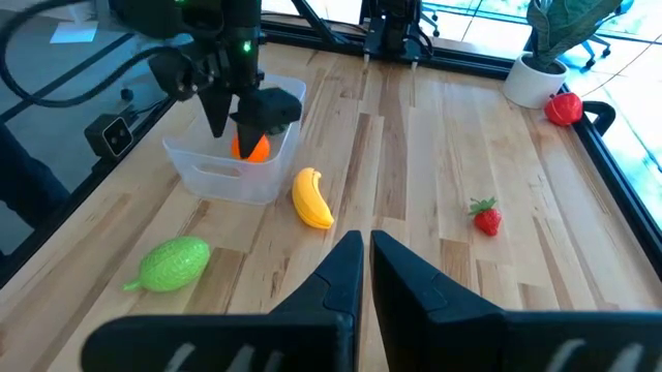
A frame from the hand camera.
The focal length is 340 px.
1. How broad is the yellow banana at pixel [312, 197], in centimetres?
Close to 3.6 cm.
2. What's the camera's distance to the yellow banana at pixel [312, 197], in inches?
That's 16.4 in.
